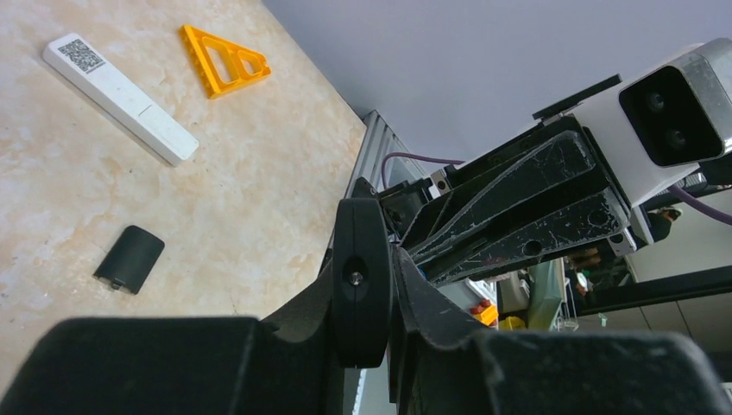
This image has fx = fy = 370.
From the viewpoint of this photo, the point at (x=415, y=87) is 77 centimeters away.
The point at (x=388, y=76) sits 77 centimeters from the camera.
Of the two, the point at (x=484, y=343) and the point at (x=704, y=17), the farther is the point at (x=704, y=17).
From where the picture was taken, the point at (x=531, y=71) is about 71 centimeters away.
